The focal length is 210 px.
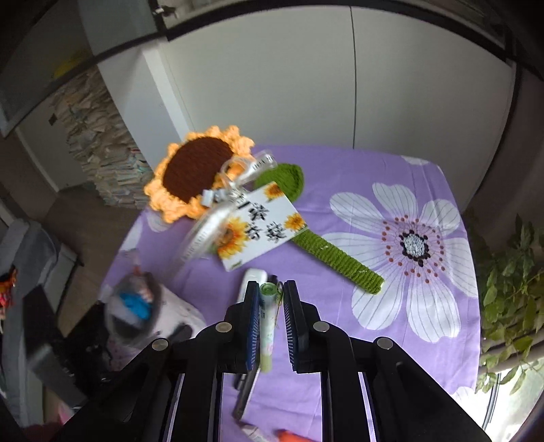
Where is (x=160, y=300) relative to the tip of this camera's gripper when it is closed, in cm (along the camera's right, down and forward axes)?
(-9.0, 1.8, 1.7)

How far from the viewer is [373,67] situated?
0.343 metres

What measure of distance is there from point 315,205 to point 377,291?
151mm

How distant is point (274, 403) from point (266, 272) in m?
0.153

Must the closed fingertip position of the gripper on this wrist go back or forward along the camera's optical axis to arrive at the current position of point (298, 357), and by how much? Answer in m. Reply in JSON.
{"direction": "back", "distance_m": 0.061}

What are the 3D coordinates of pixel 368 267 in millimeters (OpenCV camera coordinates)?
(117, 42, 229)

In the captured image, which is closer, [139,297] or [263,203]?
[139,297]

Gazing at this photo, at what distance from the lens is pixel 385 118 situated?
0.450m

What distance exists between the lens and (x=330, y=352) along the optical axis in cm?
6.3

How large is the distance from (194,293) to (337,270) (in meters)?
0.176

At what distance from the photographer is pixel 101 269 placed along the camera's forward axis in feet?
3.189

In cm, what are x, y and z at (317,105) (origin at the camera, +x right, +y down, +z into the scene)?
(12.8, -34.3, 48.2)

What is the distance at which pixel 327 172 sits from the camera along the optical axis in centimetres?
33.4

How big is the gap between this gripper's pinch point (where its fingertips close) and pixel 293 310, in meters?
0.041

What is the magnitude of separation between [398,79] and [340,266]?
500mm

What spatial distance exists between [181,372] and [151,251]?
0.944ft

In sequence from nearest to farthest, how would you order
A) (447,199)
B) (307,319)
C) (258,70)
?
1. (307,319)
2. (447,199)
3. (258,70)

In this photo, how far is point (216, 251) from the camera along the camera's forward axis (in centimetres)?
25.2

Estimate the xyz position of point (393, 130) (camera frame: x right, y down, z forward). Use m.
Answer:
(0.352, -0.290, 0.471)

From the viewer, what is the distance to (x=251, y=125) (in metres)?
0.583

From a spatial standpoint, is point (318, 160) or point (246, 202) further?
point (318, 160)

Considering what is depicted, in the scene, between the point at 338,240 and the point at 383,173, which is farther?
the point at 383,173

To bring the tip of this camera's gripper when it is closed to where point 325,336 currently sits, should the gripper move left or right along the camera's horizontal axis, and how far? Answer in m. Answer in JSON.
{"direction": "right", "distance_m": 0.020}

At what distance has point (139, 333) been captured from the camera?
0.417 ft

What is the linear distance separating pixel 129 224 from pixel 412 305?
4.750 feet

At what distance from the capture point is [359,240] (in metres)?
0.252

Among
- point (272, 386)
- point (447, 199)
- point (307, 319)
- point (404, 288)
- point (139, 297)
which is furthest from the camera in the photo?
point (447, 199)
